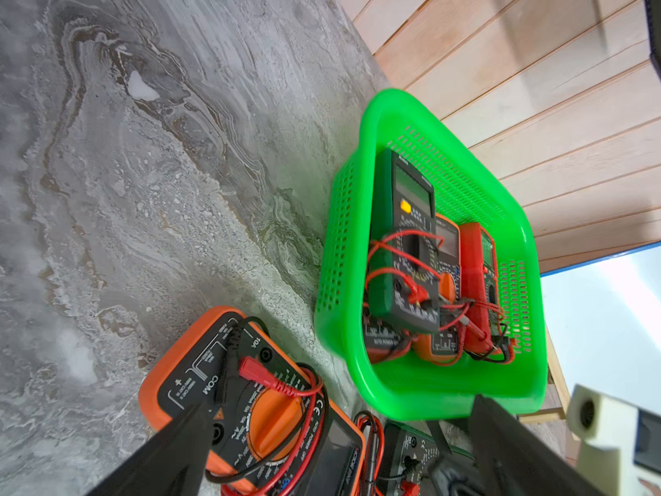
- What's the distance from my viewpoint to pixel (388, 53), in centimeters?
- Roughly 41.3 cm from the viewpoint.
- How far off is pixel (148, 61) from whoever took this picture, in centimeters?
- Maybe 22.4 cm.
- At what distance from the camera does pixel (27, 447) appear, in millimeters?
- The depth is 151 mm.
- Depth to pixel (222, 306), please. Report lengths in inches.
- Approximately 7.6 in.
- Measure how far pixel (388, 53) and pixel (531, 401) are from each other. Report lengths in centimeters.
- ~46.9 cm
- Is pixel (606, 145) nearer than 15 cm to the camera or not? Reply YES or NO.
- NO
